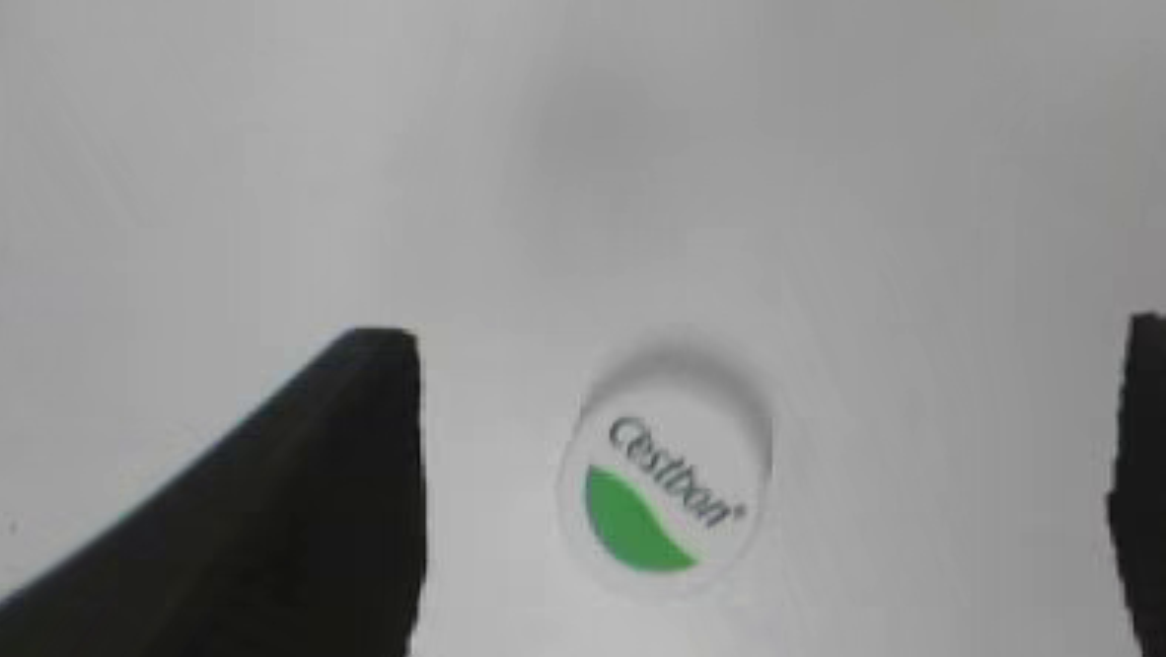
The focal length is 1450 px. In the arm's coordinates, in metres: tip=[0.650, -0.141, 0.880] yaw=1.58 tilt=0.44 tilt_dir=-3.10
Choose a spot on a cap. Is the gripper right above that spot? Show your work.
Cap: at (759, 492)
Where the gripper would land: (770, 301)
Error right in the picture ≈ -0.002 m
Error up in the picture ≈ -0.027 m
Picture right, in the arm's axes = (cos(yaw), sin(yaw)) = (cos(1.58), sin(1.58)) = (-0.009, 1.000)
Picture up, in the arm's axes = (-sin(yaw), cos(yaw)) = (-1.000, -0.009)
Move = error right × picture right + error up × picture up = -0.002 × (-0.009, 1.000) + (-0.027) × (-1.000, -0.009) = (0.027, -0.002) m
Goal = tip + move = (0.650, -0.141) + (0.027, -0.002) = (0.677, -0.143) m
Length of the move = √(0.027² + (-0.002)²) = 0.027 m
Lined up (within 0.02 m)? 0.027 ≥ 0.02, so no
